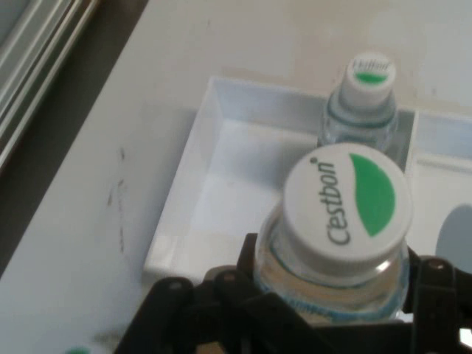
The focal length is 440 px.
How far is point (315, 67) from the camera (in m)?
0.514
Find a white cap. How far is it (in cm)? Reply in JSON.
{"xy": [371, 73], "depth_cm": 28.8}
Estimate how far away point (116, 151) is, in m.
0.504
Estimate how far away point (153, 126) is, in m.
0.511
